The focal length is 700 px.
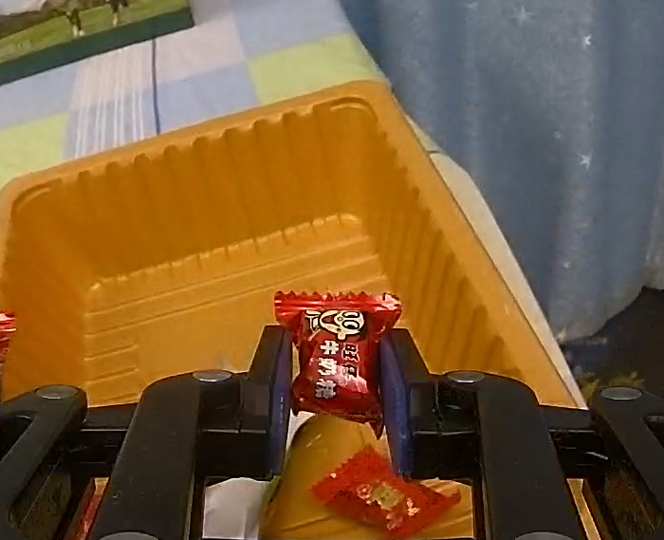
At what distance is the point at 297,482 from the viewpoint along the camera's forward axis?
0.286 metres

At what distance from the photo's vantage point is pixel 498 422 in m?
0.088

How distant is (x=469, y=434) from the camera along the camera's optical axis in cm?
9.6

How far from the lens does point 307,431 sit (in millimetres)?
301

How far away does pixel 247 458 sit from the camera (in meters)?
0.094

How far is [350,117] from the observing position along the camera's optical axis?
37.0 centimetres

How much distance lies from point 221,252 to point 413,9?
51.1 cm

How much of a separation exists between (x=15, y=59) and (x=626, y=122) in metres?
0.769

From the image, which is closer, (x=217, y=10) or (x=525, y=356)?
(x=525, y=356)

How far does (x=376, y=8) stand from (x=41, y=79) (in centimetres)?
40.1

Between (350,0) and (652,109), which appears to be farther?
(652,109)

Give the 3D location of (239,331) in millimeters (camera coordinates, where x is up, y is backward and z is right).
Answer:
(-31, -353, -46)

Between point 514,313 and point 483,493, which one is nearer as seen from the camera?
point 483,493

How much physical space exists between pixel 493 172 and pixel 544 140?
89 millimetres

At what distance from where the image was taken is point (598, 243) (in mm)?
1037

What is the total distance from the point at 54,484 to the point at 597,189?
3.186 ft

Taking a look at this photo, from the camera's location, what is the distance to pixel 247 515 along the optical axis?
25.7 centimetres

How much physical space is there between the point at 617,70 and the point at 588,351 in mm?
533

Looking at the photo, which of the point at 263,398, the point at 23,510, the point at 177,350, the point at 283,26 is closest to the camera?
the point at 23,510

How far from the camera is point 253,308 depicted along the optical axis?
14.28 inches

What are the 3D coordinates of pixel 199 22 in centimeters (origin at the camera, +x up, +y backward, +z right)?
(22.3, -61.5, -12.1)

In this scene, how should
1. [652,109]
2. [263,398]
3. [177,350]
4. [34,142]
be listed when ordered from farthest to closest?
[652,109], [34,142], [177,350], [263,398]

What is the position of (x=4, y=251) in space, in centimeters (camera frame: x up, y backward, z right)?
(0.6, -32.5, -16.0)
